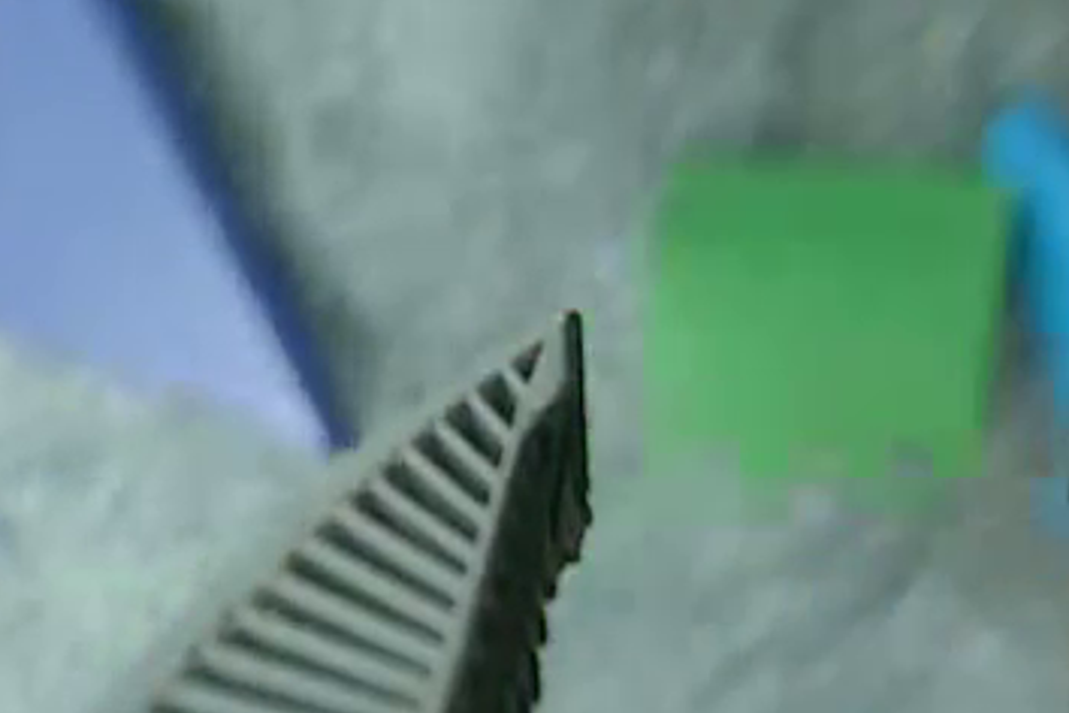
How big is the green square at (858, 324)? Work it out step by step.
True span: about 3.2 cm
Edge pixels: (651, 317), (998, 330)
Apparent span = sqrt((998 - 651)^2 + (330 - 317)^2) = 347 px
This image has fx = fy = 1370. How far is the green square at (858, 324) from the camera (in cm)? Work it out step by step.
Distance from the camera = focal length * true span / apparent span = 1370 * 3.2 / 347 = 12.6 cm
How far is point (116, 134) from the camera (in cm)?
12.3
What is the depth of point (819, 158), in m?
0.135
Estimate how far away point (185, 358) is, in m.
0.127
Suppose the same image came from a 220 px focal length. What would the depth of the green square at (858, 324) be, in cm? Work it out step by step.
Distance from the camera = focal length * true span / apparent span = 220 * 3.2 / 347 = 2.0 cm
